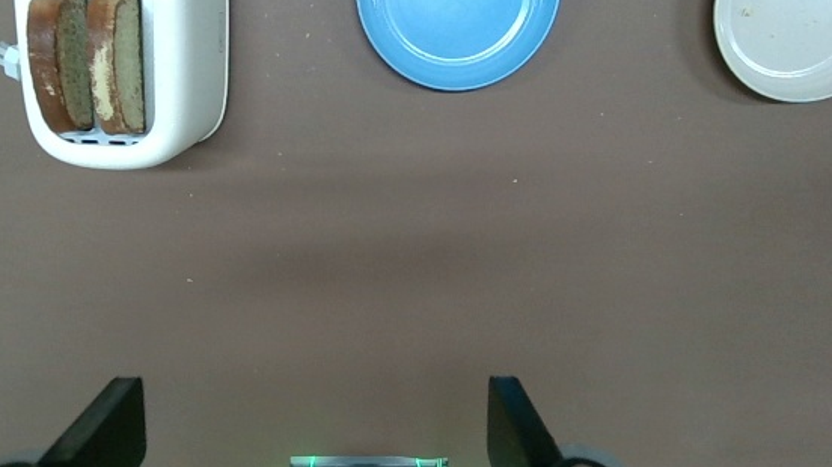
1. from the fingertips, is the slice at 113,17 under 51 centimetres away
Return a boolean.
True
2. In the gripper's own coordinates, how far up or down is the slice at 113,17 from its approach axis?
14.4 centimetres up
